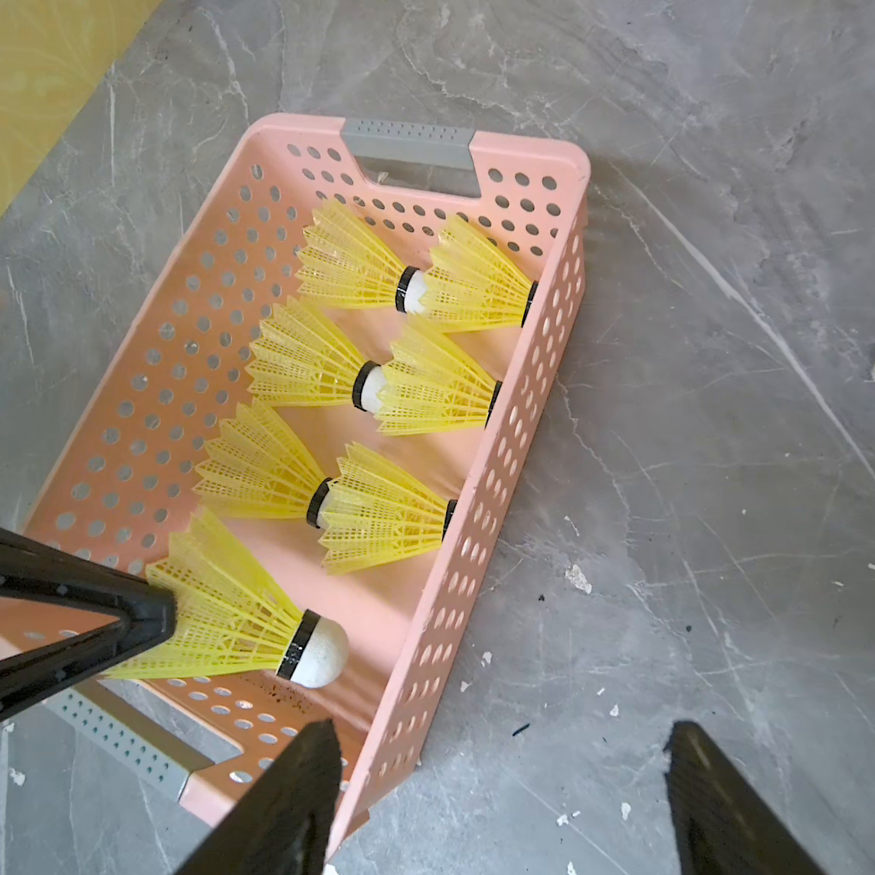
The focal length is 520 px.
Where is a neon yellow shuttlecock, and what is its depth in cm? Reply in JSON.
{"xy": [241, 629], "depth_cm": 17.9}
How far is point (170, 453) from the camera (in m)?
0.305
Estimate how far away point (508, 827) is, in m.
0.237
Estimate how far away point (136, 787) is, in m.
0.287
